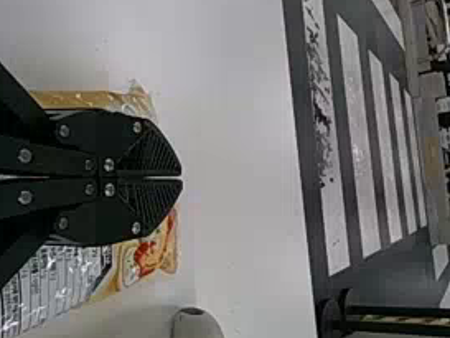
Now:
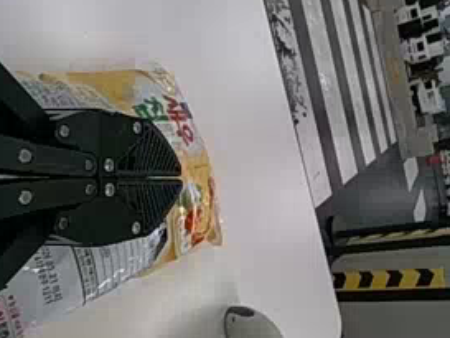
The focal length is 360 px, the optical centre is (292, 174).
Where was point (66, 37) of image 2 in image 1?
[80, 11]
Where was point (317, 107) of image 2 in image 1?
[346, 176]
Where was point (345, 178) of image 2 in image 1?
[366, 252]
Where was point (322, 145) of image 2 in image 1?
[346, 215]
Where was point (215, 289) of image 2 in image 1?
[172, 284]
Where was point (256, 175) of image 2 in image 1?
[245, 189]
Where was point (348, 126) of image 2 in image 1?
[376, 201]
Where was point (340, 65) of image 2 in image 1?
[374, 140]
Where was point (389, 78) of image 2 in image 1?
[425, 162]
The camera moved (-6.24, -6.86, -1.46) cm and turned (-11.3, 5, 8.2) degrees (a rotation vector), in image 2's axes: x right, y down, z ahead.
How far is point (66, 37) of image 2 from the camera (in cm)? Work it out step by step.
Same point in image 1: (80, 11)
Lens distortion: small
With the camera's turn undone = (80, 11) rotated by (11.3, -5, -8.2) degrees = (-24, -56)
Parallax in y = -56 - 37 = -93 px
Pixels from centre = -56 - 174 = -230 px
Depth = (focal length * move down - pixels from centre * move ahead) / parallax = (360 * (-6.86) - (-230) * (-1.46)) / (-93) = (-2469.6 - 335.8) / (-93) = -2805.4 / (-93) = 30.2 cm
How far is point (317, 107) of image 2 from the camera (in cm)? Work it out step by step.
Same point in image 1: (346, 176)
Lens distortion: small
With the camera's turn undone = (346, 176) rotated by (11.3, -5, -8.2) degrees = (310, 99)
Parallax in y = 99 - 107 = -8 px, too small to triangulate
Estimated depth ~ 296.5 cm
